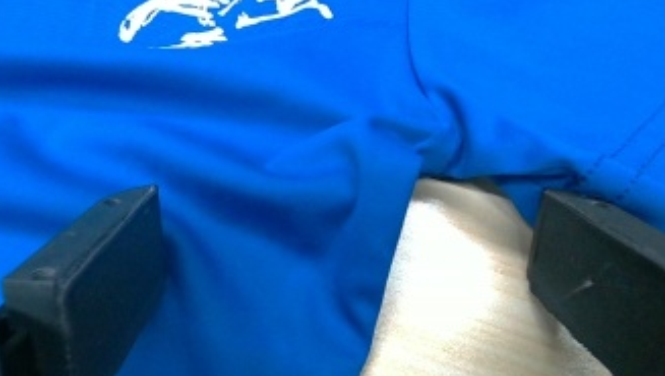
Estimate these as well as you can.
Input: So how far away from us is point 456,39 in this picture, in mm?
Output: around 112 millimetres
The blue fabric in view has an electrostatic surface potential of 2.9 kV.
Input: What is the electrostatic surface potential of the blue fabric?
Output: The electrostatic surface potential of the blue fabric is 2.9 kV.
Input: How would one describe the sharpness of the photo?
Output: Somewhat soft and blurry
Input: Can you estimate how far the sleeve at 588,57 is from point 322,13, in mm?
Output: around 70 millimetres
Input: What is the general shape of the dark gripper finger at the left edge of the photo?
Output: Blocky and roughly rectangular
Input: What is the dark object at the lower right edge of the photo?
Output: A gripper finger
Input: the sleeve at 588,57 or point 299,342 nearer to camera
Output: point 299,342
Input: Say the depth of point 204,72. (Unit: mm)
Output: around 103 millimetres
